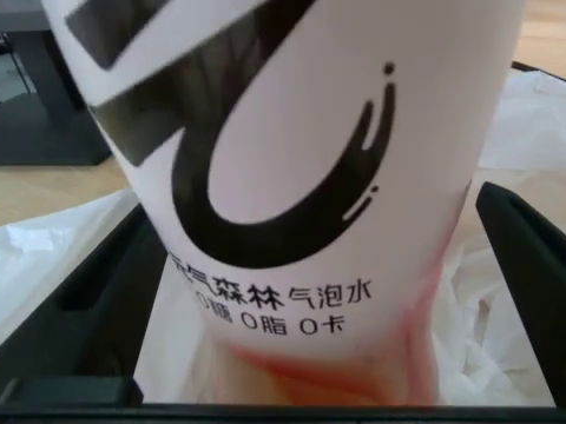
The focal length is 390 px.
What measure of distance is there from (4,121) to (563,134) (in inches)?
21.52

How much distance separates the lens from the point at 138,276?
0.307 ft

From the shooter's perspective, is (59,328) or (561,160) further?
(561,160)

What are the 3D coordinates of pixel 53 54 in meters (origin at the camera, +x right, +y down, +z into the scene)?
(-0.221, -0.152, 0.381)

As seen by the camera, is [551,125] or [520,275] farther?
[551,125]

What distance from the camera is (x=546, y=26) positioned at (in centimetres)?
26.2

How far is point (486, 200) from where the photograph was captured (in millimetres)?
115

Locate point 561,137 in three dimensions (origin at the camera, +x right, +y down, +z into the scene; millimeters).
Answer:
(200, -54, 263)

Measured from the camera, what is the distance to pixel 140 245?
96mm

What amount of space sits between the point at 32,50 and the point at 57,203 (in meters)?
0.18

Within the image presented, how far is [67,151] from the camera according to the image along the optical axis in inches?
13.88

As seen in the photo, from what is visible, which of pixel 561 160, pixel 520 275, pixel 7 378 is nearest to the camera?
pixel 7 378

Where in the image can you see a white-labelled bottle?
(304,153)

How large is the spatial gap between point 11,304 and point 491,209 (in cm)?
23.1

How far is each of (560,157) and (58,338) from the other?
295 millimetres

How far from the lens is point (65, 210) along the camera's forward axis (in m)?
0.28

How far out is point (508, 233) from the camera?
10.4cm

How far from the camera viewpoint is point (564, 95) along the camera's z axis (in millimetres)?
277
